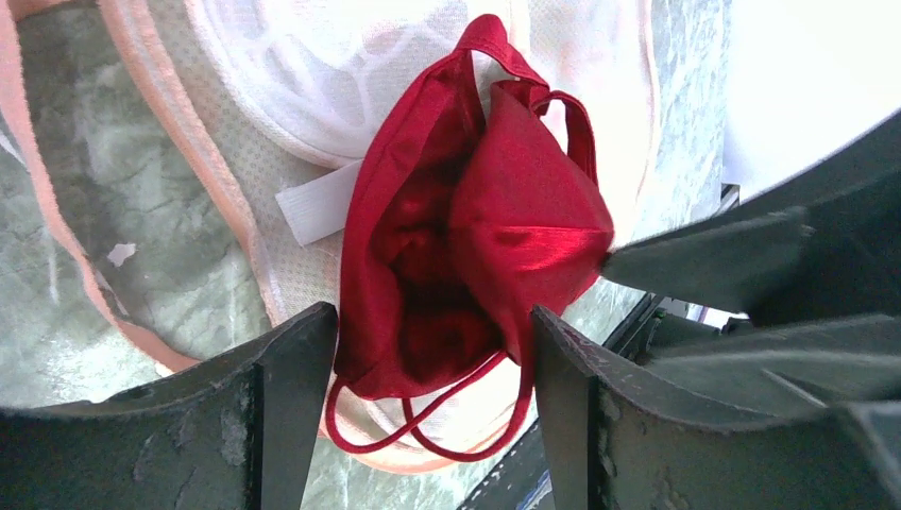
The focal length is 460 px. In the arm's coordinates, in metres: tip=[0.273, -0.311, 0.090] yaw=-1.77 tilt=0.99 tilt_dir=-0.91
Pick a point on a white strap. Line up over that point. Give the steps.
White strap: pixel (313, 204)
Where the gripper would land: (407, 303)
Gap right in the picture ≈ -0.003 m
Gap up in the picture ≈ 0.031 m
Picture right, in the arm's axes = (cos(yaw), sin(yaw)) = (cos(-1.77), sin(-1.77)) = (-0.198, -0.980)
Picture up, in the arm's axes = (-sin(yaw), cos(yaw)) = (0.980, -0.198)
Move = gap right × picture right + gap up × picture up = -0.003 × (-0.198, -0.980) + 0.031 × (0.980, -0.198) = (0.031, -0.003) m
Target = tip + move = (0.273, -0.311) + (0.031, -0.003) = (0.304, -0.314) m
Length of the move = √(0.031² + (-0.003)²) = 0.031 m
Lined up before the move (within 0.02 m)? 0.031 ≥ 0.02, so no
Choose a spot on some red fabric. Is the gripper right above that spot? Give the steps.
Red fabric: pixel (479, 231)
Where the gripper would land: (407, 303)
Gap right in the picture ≈ 0.012 m
Gap up in the picture ≈ 0.027 m
Picture right, in the arm's axes = (cos(yaw), sin(yaw)) = (cos(-1.77), sin(-1.77)) = (-0.198, -0.980)
Picture up, in the arm's axes = (-sin(yaw), cos(yaw)) = (0.980, -0.198)
Move = gap right × picture right + gap up × picture up = 0.012 × (-0.198, -0.980) + 0.027 × (0.980, -0.198) = (0.024, -0.017) m
Target = tip + move = (0.273, -0.311) + (0.024, -0.017) = (0.297, -0.328) m
Length of the move = √(0.024² + (-0.017)²) = 0.029 m
Lined up (within 0.02 m)? 0.029 ≥ 0.02, so no
